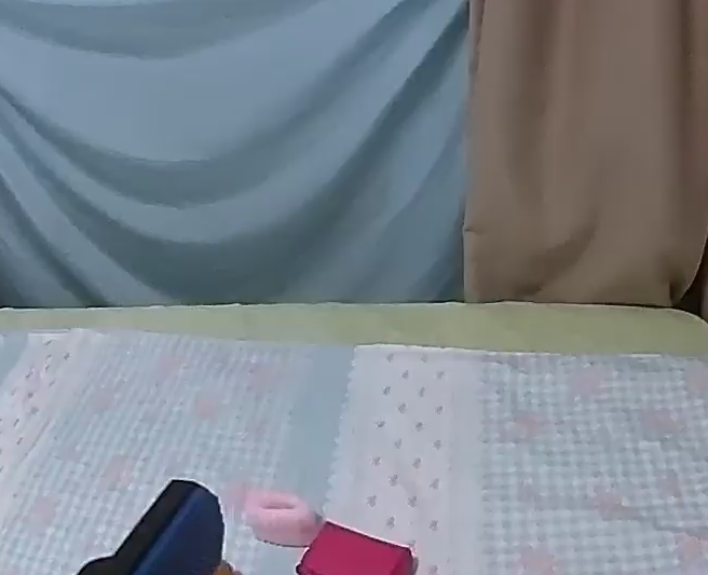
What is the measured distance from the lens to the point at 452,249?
1215 mm

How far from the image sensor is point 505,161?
3.034 feet

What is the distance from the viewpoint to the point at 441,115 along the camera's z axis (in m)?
1.094

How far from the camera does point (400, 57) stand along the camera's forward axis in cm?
104.4

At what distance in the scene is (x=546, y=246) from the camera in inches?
38.30

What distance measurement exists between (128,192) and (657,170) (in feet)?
3.099

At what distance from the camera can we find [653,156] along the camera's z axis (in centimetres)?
83.3

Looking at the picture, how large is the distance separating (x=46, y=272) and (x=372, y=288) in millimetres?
717

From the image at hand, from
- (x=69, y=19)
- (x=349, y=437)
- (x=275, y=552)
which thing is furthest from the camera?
(x=69, y=19)

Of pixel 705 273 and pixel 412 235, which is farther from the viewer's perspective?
pixel 412 235

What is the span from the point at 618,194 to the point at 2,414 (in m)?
0.976

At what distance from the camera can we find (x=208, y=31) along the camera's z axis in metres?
1.068

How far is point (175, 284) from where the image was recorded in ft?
4.334

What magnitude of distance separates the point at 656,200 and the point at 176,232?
0.867 meters

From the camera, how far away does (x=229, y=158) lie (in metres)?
1.183

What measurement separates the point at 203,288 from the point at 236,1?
0.562m

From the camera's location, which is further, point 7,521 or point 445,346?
point 445,346

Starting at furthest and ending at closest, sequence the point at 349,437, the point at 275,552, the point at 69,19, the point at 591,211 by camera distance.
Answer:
the point at 69,19, the point at 591,211, the point at 349,437, the point at 275,552

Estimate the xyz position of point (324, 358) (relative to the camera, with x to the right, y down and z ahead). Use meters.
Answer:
(-0.044, 0.101, 0.951)

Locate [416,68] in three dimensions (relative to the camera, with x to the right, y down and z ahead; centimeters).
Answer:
(9.2, -35.8, 104.5)

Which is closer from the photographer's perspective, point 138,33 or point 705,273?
point 705,273

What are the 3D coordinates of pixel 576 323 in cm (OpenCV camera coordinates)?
(33.8, 5.5, 97.3)

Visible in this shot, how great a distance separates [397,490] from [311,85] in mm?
683
